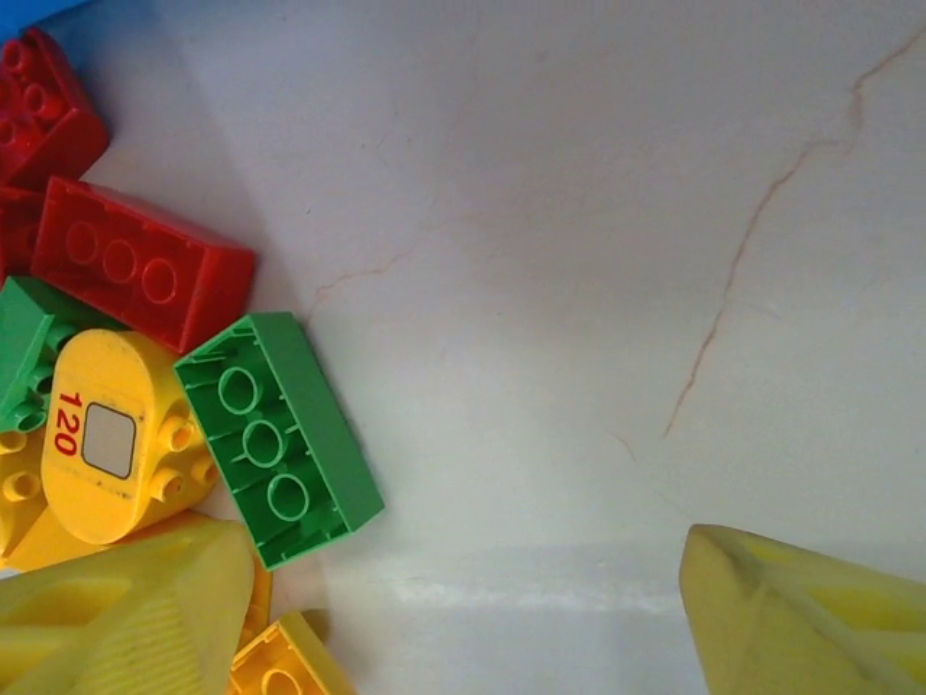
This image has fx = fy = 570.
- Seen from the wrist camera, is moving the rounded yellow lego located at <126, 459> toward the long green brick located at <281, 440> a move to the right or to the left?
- Right
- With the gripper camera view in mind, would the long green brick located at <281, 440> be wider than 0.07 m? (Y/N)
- N
